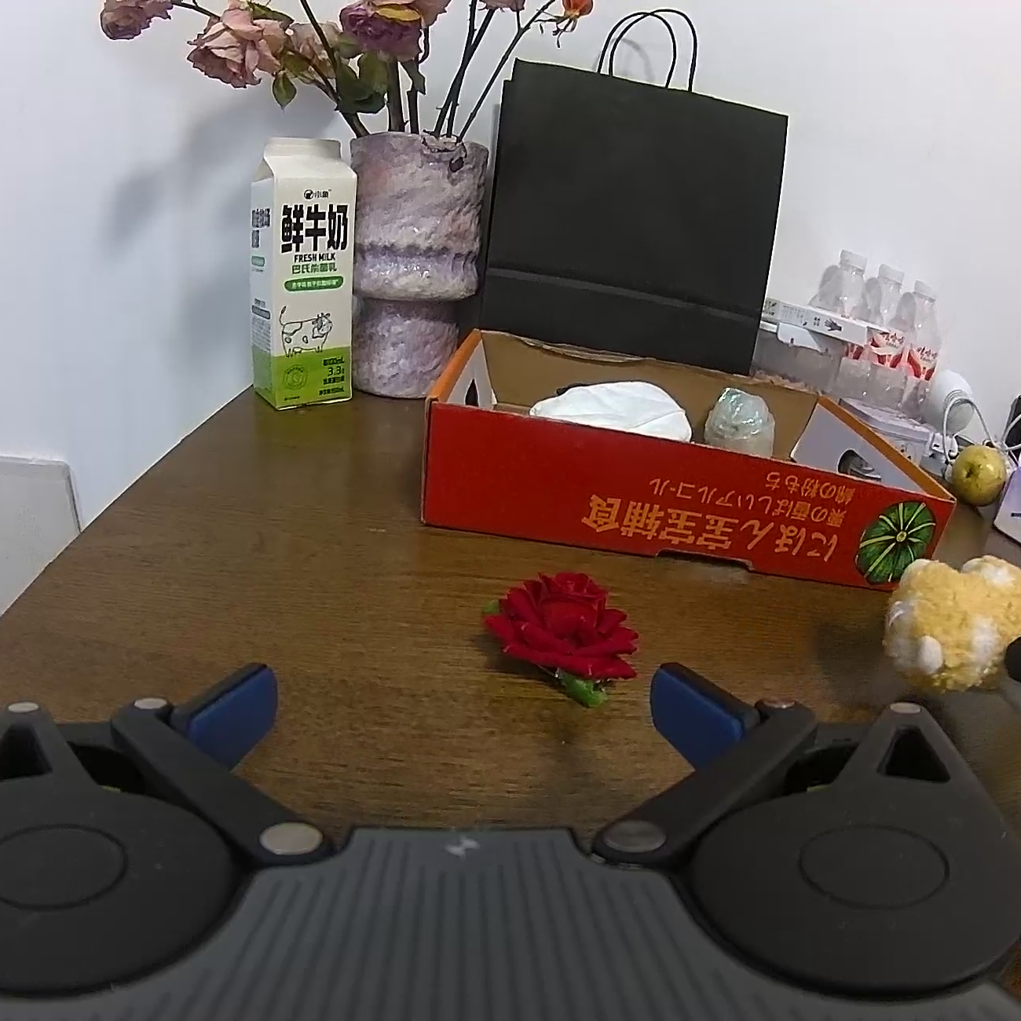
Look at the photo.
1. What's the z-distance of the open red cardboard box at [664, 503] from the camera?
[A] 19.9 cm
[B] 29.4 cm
B
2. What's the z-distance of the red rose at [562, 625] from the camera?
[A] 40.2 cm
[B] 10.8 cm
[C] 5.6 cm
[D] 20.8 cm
D
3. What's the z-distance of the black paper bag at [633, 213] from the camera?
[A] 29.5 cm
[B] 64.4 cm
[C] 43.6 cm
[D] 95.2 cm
C
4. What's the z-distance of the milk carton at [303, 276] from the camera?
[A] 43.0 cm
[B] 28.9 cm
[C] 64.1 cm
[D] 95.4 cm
A
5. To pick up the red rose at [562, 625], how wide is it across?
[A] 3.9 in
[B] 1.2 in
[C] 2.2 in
C
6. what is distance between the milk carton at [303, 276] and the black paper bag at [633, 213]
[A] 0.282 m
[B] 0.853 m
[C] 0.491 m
A
